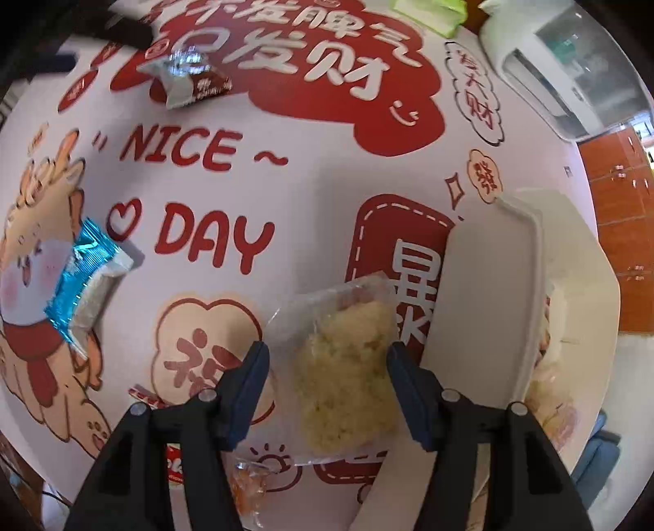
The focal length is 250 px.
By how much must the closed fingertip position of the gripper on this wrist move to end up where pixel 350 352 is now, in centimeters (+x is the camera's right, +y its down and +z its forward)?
(0.9, -0.5, -2.3)

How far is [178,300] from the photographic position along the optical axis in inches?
4.86

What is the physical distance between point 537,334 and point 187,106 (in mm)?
241

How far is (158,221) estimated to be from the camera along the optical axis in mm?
122

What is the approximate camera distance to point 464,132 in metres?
0.18

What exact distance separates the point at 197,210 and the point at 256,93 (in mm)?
98

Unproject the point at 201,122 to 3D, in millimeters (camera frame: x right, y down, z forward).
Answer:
(-85, -107, 129)

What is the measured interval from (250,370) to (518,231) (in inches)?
5.22

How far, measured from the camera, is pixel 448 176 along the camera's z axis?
0.555ft

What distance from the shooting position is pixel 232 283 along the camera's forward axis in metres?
0.13

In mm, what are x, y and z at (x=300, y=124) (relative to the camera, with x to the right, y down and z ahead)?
(-19, -105, 144)

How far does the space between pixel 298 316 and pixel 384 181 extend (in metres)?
0.10

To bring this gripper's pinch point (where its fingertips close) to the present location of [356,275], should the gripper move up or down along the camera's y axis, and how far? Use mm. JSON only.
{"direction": "up", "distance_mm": 40}

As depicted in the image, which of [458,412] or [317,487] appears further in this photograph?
[317,487]

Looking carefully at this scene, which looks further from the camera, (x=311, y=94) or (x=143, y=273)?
(x=311, y=94)

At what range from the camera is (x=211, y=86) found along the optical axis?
12.4cm

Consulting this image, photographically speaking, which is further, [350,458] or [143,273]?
[350,458]

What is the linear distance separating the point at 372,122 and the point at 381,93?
0.04 metres

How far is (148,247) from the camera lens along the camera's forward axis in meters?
0.12

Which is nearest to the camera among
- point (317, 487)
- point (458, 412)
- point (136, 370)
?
point (458, 412)

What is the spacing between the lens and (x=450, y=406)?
0.07 m

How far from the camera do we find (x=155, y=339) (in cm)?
11.9

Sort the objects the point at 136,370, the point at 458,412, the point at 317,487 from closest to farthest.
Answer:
the point at 458,412, the point at 136,370, the point at 317,487

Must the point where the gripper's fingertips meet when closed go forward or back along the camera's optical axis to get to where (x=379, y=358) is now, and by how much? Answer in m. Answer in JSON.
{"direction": "back", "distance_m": 0.021}

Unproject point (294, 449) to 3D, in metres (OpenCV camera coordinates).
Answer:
(-0.021, 0.108, 0.134)

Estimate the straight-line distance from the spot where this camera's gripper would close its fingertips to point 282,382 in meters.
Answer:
0.04

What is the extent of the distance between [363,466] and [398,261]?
5.84 inches
